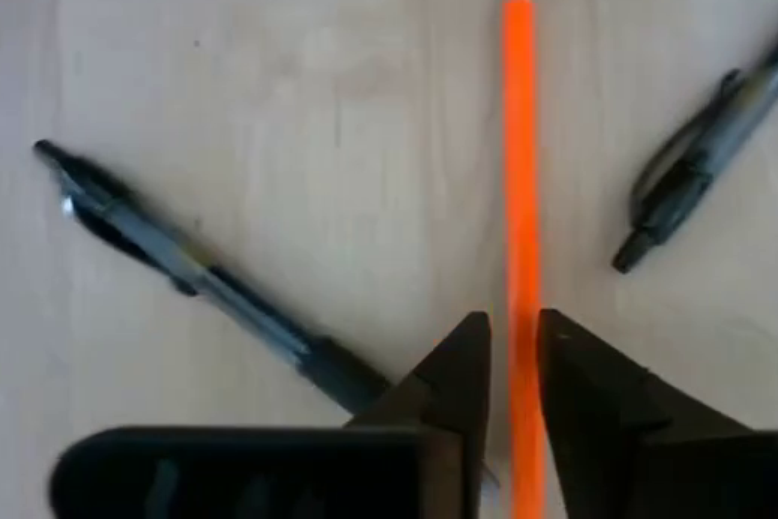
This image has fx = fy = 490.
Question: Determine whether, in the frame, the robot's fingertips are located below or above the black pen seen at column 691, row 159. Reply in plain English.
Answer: In the frame, the robot's fingertips are below the black pen seen at column 691, row 159.

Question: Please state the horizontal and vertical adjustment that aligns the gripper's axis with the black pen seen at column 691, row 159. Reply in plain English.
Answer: Aligning the claw with the black pen seen at column 691, row 159 in the gripper frame takes 0.044 m right and 0.038 m up.

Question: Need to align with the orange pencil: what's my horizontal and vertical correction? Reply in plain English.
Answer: For a straight-on approach to the orange pencil, shift the end effector 0.004 m right and 0.072 m up.

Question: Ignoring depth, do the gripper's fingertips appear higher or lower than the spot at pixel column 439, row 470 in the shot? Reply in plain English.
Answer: The gripper's fingertips are higher in the shot.

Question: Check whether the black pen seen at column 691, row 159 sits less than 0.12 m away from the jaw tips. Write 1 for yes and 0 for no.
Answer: 1

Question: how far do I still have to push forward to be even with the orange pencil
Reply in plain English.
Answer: The orange pencil lies ahead of the gripper tips, along the gripper axis, by 0.034 m.

